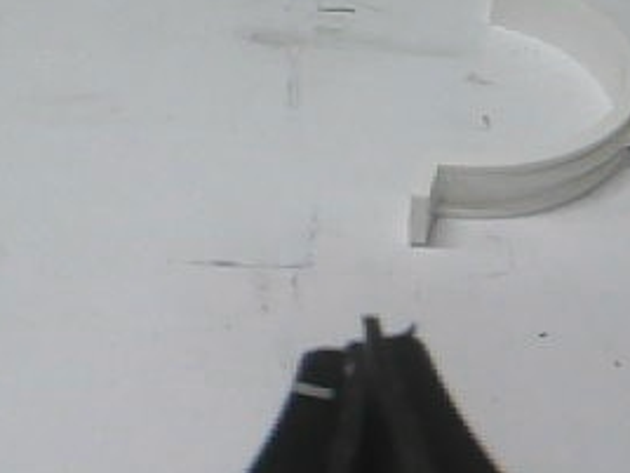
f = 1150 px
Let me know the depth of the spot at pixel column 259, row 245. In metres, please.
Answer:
The spot at pixel column 259, row 245 sits 0.347 metres from the camera.
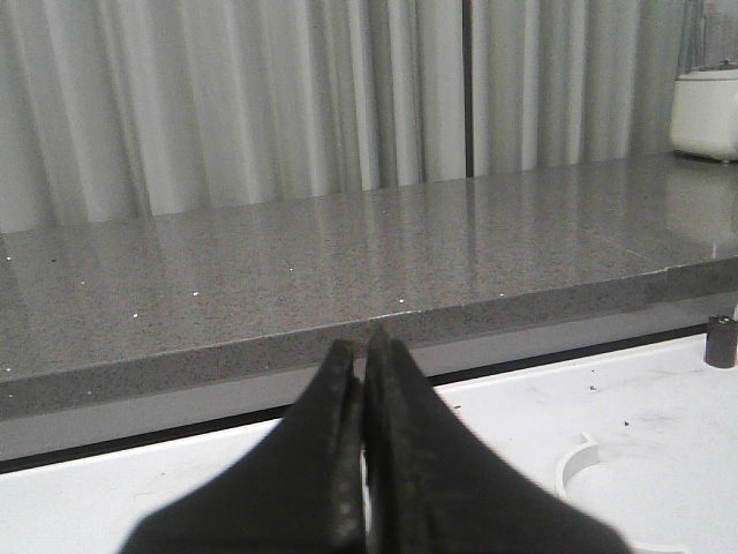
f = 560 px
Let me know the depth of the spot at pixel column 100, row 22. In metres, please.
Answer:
The spot at pixel column 100, row 22 sits 1.054 metres from the camera.
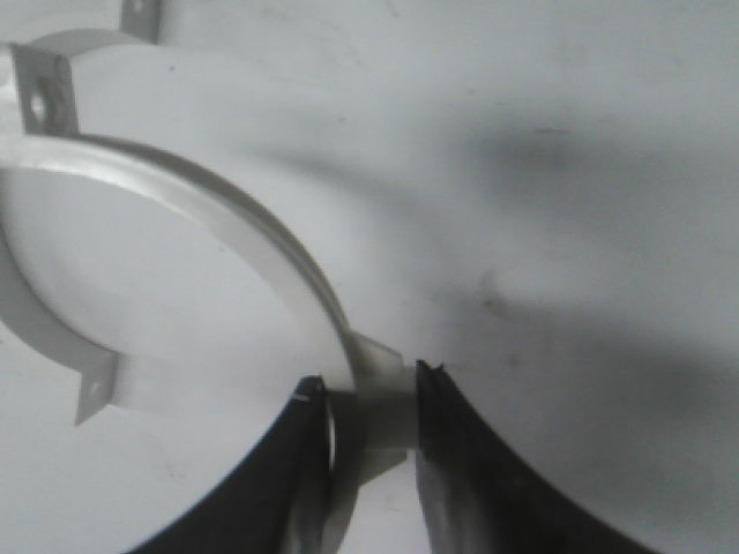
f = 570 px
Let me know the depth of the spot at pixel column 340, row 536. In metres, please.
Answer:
The spot at pixel column 340, row 536 sits 0.108 metres from the camera.
